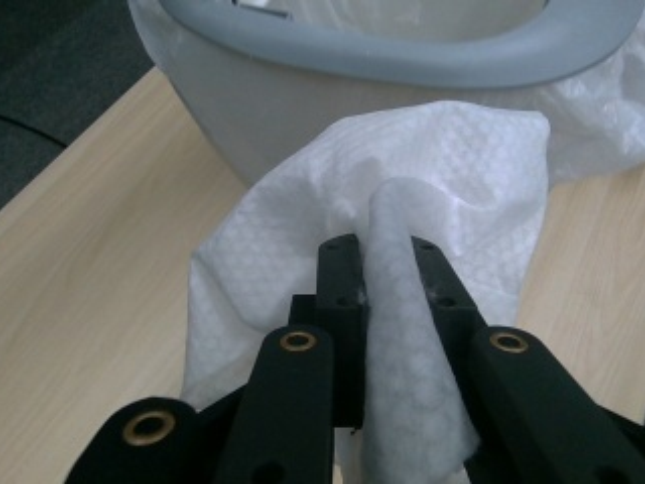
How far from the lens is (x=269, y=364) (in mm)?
66

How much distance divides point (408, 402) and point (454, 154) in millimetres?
87

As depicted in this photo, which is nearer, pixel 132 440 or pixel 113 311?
pixel 132 440

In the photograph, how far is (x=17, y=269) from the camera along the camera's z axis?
0.41 m

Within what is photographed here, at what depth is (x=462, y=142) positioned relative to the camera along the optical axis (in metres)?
0.13

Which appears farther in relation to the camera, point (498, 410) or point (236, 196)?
point (236, 196)

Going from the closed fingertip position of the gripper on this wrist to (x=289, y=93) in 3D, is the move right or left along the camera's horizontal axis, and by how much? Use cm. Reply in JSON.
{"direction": "left", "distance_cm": 2.7}

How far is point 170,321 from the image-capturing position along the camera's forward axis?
14.69 inches

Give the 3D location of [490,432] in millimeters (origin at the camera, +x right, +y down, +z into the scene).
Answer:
(25, 28, 64)

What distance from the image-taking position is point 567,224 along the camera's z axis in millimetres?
392

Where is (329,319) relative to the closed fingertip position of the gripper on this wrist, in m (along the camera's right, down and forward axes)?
(-0.012, 0.006, -0.035)

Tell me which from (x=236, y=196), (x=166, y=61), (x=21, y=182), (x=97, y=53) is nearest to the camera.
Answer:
(x=166, y=61)

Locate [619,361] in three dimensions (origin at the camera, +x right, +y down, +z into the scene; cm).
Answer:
(23.6, 9.5, 33.7)

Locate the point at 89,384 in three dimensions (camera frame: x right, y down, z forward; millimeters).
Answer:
(-186, 114, 354)

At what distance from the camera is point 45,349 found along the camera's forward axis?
1.212 ft

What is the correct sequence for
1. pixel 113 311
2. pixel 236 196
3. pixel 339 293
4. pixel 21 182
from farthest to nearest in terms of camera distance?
pixel 21 182
pixel 236 196
pixel 113 311
pixel 339 293

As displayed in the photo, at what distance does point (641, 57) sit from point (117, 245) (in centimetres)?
40.4

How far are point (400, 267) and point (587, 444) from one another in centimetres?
4.3

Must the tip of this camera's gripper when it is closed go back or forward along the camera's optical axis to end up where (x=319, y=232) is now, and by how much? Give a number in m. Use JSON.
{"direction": "forward", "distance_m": 0.025}

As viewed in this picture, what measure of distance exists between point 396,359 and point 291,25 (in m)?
0.14

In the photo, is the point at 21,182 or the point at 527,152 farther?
the point at 21,182

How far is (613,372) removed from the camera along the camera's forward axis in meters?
0.33

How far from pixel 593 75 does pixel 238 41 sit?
0.441 feet

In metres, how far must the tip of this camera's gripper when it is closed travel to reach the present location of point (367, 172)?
0.03

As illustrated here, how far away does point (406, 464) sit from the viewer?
6.2 centimetres

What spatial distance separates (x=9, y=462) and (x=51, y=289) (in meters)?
0.14

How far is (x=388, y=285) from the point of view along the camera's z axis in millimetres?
82
